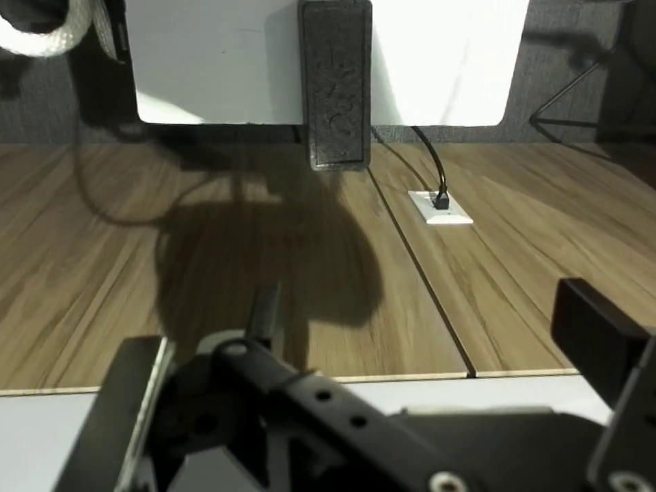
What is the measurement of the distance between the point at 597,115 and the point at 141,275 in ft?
4.282

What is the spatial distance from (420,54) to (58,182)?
0.842m

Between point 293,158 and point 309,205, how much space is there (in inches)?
11.02

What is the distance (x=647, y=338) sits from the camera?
12.7cm

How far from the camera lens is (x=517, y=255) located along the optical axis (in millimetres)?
789

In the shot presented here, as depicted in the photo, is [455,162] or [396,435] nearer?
[396,435]

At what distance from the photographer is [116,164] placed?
42.91 inches

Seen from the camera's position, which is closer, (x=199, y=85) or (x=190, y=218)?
(x=199, y=85)

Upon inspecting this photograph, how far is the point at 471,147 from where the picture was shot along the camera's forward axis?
1.320 meters

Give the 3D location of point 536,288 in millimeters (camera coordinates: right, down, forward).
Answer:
(293, 60, 703)

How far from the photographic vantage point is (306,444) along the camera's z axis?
0.095m

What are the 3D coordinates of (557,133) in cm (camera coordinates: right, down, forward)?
(64.9, -31.8, 141.2)

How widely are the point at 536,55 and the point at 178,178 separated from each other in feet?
3.157

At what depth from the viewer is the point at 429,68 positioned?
0.390 metres

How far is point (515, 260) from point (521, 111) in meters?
0.748

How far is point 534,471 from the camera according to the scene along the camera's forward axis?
0.267 ft

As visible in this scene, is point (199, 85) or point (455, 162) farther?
point (455, 162)

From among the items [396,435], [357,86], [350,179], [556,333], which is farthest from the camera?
[350,179]

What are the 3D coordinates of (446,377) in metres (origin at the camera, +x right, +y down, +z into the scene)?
(0.129, 0.143, 0.543)

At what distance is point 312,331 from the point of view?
59.7 centimetres

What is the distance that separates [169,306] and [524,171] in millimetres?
883

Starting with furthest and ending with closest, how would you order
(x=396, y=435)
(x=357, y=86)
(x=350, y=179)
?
(x=350, y=179)
(x=357, y=86)
(x=396, y=435)

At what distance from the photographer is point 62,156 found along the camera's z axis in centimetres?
112.2
